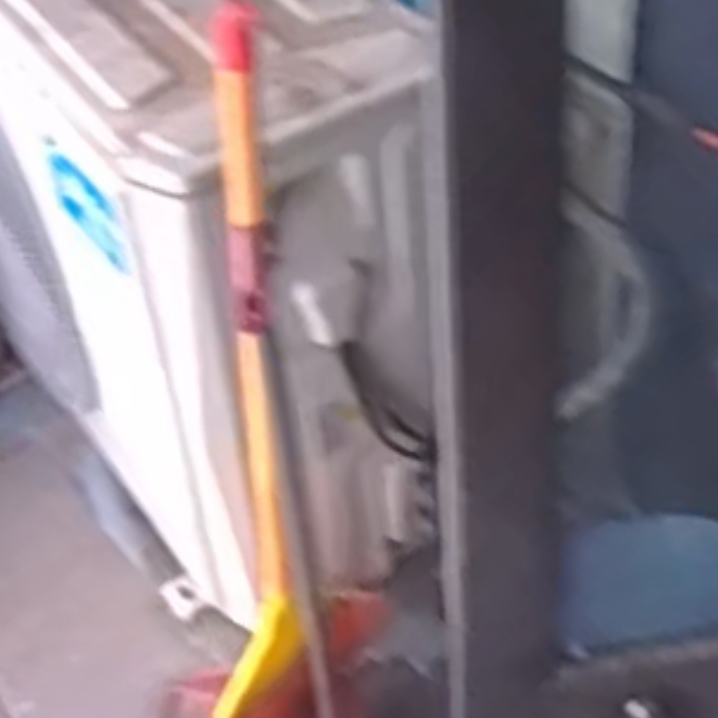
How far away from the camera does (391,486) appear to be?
1.627m

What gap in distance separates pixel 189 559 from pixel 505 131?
2.870 ft

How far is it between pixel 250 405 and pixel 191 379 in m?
0.221

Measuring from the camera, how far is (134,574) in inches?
71.83

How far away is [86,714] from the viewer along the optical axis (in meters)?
1.674

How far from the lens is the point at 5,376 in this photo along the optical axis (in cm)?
208.4

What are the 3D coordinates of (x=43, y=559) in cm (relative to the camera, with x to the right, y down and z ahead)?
(-40.0, 25.4, 185.5)

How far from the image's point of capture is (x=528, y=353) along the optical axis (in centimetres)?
122.2

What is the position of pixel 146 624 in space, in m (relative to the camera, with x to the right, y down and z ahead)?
(-0.256, 0.317, 1.762)

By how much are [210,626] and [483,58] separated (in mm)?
966

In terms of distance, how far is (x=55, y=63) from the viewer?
4.687 feet

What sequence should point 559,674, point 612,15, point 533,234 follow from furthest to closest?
point 559,674 → point 612,15 → point 533,234

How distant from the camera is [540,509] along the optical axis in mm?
1356

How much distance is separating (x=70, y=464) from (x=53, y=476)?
2.6cm

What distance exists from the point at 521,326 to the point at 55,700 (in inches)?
31.83

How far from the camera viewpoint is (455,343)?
1214 millimetres

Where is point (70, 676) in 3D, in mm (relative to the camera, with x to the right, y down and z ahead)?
(-338, 369, 1717)

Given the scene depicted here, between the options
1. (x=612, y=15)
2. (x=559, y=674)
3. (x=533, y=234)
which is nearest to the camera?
(x=533, y=234)

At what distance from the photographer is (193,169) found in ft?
4.082

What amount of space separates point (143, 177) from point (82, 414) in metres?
0.606

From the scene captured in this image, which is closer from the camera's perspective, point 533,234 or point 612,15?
point 533,234

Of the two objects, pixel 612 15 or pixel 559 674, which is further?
pixel 559 674
